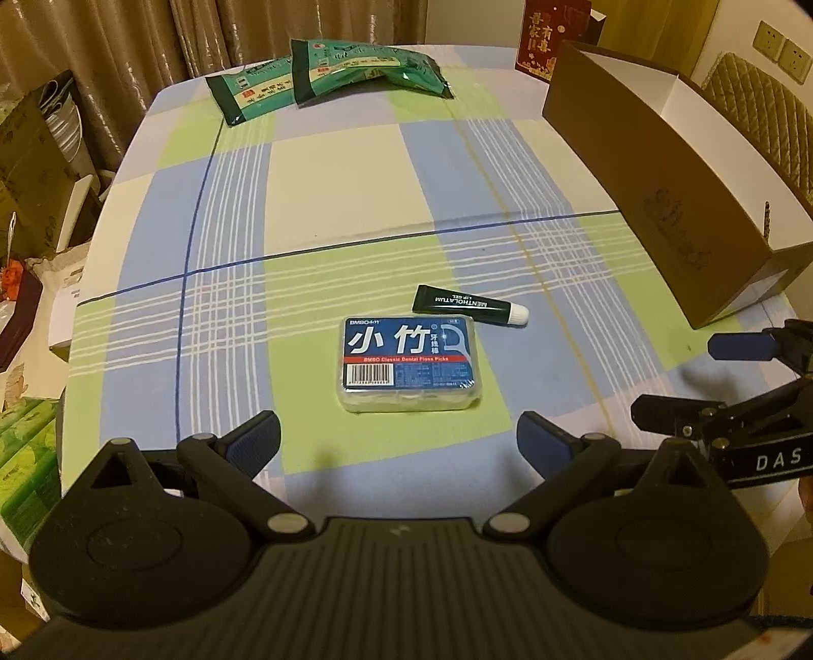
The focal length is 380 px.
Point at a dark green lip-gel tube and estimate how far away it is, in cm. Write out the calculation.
Location: (469, 304)
Edge pixels: (414, 298), (528, 320)
Span in the image = sqrt((528 - 414)^2 + (320 - 298)^2) = 116 px
Physical span ≈ 8.4 cm
Distance = focal length * physical span / span in the image = 380 * 8.4 / 116 = 27.5 cm
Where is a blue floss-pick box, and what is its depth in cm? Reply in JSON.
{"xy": [409, 362], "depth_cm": 21.8}
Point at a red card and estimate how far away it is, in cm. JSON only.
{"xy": [551, 36], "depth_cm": 41.1}
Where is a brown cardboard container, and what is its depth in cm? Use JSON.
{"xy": [660, 177], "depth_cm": 26.7}
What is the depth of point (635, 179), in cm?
30.2
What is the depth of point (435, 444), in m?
0.22
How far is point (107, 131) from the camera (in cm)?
102.5
